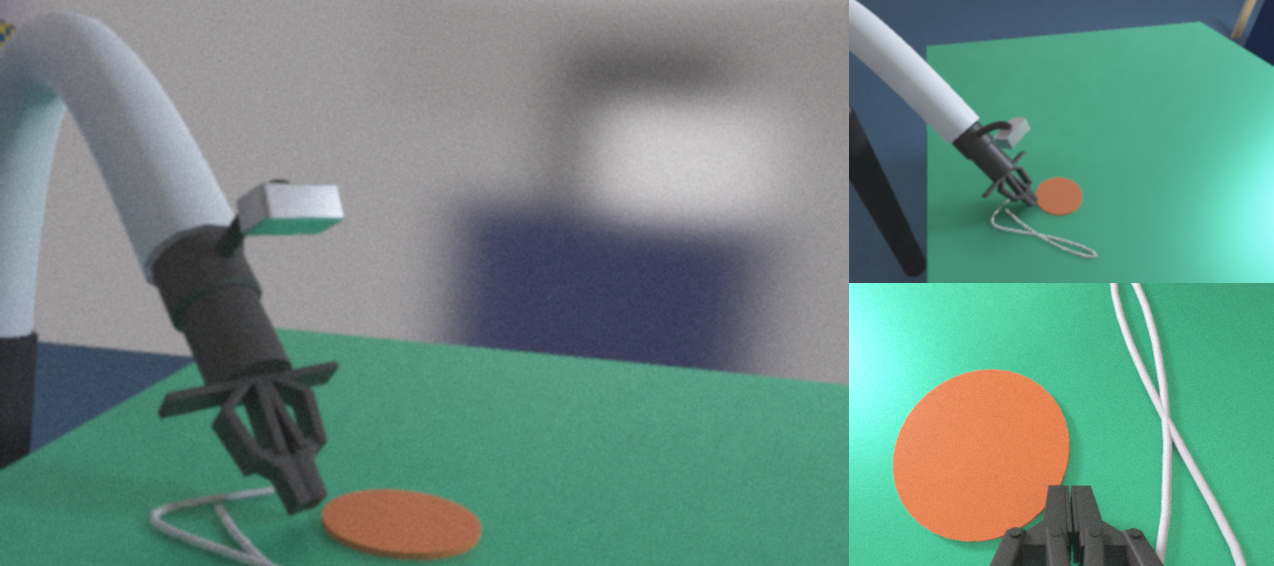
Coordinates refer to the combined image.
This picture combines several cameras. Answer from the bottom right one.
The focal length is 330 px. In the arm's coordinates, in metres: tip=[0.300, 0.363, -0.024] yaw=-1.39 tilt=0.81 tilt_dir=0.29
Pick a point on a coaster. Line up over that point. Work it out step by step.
Coaster: pixel (980, 455)
Where the gripper would land if lowered vertically: (1070, 503)
Gap right in the picture ≈ -0.049 m
Gap up in the picture ≈ 0.026 m
Picture right, in the arm's axes = (cos(yaw), sin(yaw)) = (cos(-1.39), sin(-1.39)) = (0.180, -0.984)
Picture up, in the arm's axes = (-sin(yaw), cos(yaw)) = (0.984, 0.180)
Move = gap right * picture right + gap up * picture up = -0.049 * (0.180, -0.984) + 0.026 * (0.984, 0.180) = (0.017, 0.053) m
Goal = tip + move = (0.300, 0.363) + (0.017, 0.053) = (0.317, 0.416) m
Distance to move = sqrt(0.017^2 + 0.053^2) = 0.056 m
Already lined up (within 0.02 m)? 0.056 >= 0.02, so no
